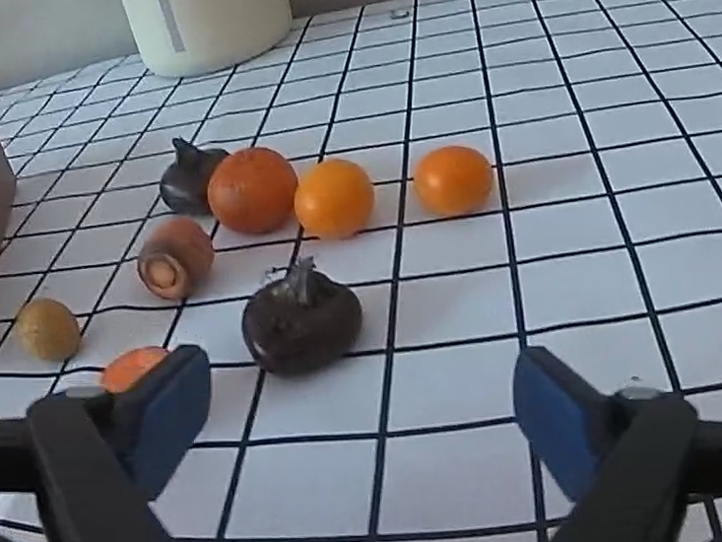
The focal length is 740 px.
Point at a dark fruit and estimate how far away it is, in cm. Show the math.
Location: (300, 326)
Endpoints: (262, 369), (334, 281)
Apparent size = sqrt((334 - 262)^2 + (369 - 281)^2) = 114 px
Physical size ≈ 4.1 cm
Depth = focal length * physical size / apparent size = 740 * 4.1 / 114 = 26.6 cm
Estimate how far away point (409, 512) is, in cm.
19.7
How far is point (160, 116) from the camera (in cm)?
51.7
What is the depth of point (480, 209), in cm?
32.6
